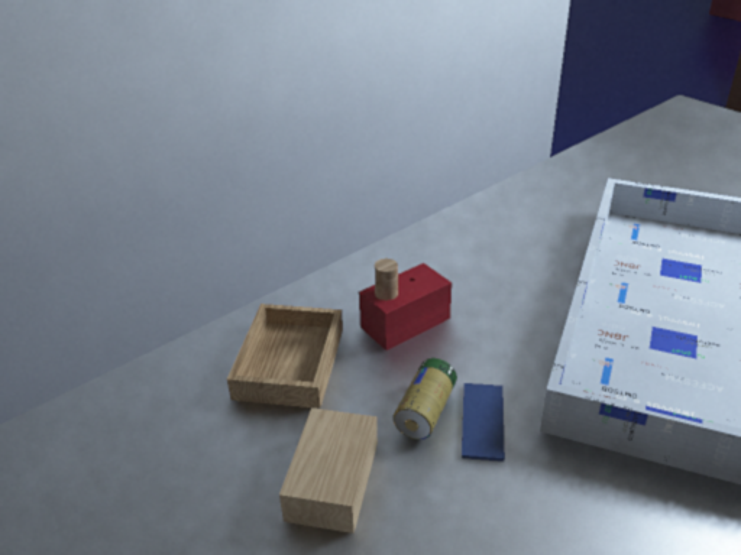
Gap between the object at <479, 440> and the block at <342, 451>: 0.05 m
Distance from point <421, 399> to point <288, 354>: 0.12 m
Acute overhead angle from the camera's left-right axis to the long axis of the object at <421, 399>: 66°
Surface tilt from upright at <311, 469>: 90°
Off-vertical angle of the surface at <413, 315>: 0°
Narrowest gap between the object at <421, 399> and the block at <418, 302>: 0.04 m
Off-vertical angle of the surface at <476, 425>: 90°
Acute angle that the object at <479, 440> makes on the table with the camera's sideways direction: 83°
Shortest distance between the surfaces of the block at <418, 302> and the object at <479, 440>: 0.06 m
